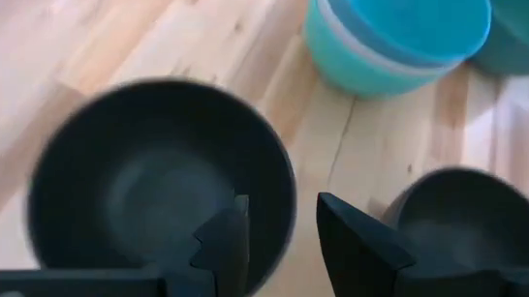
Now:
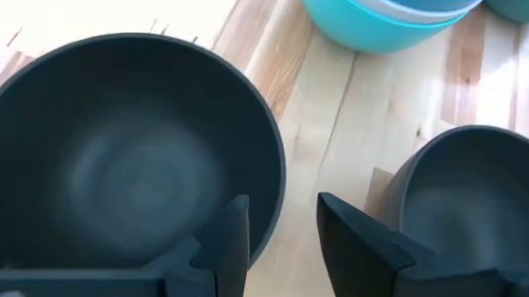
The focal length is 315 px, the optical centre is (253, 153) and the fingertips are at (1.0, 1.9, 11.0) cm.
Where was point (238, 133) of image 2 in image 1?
[254, 164]
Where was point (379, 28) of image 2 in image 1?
[374, 76]
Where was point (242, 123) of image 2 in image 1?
[258, 156]
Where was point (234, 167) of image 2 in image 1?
[249, 193]
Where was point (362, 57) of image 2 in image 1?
[360, 101]
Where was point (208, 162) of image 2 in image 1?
[225, 188]
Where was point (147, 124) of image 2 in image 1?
[173, 154]
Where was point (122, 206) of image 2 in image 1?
[148, 225]
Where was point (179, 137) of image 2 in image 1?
[200, 167]
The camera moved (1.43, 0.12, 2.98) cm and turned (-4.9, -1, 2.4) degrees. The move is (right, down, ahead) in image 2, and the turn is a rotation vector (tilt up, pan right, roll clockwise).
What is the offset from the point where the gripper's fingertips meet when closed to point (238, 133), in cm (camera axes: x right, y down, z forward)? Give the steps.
In image 1: (254, 164)
Lens distortion: small
Without the rotation = (254, 164) rotated by (4.9, 1, -2.4) degrees = (259, 137)
Shift in x = 259 - 238 = 21 px
Pixels from centre = 259 - 253 = 6 px
Depth = (focal length * move right - pixels from centre * move ahead) / shift = (315 * 1.43 - 6 * 2.98) / 21 = (450.45 - 17.88) / 21 = 432.57 / 21 = 20.6 cm
Right of the camera = (x - centre x) * depth / focal length = (238 - 253) * 20.6 / 315 = -1.0 cm
Down from the camera = (y - centre y) * depth / focal length = (133 - 153) * 20.6 / 315 = -1.3 cm
From the fingertips = (right, down, depth) - fingertips = (-1.0, -1.3, 20.6) - (1.0, 1.9, 11.0) = (-2.0, -3.2, 9.6) cm
Is that point where the fingertips would close? no
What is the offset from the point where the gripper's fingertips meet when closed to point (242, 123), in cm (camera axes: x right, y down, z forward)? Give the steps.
In image 1: (258, 156)
Lens distortion: small
Without the rotation = (258, 156) rotated by (4.9, 1, -2.4) degrees = (263, 129)
Shift in x = 263 - 242 = 21 px
Pixels from centre = 263 - 253 = 10 px
Depth = (focal length * move right - pixels from centre * move ahead) / shift = (315 * 1.43 - 10 * 2.98) / 21 = (450.45 - 29.8) / 21 = 420.65 / 21 = 20.0 cm
Right of the camera = (x - centre x) * depth / focal length = (242 - 253) * 20.0 / 315 = -0.7 cm
Down from the camera = (y - centre y) * depth / focal length = (123 - 153) * 20.0 / 315 = -1.9 cm
From the fingertips = (right, down, depth) - fingertips = (-0.7, -1.9, 20.0) - (1.0, 1.9, 11.0) = (-1.7, -3.8, 9.0) cm
Is that point where the fingertips would close? no
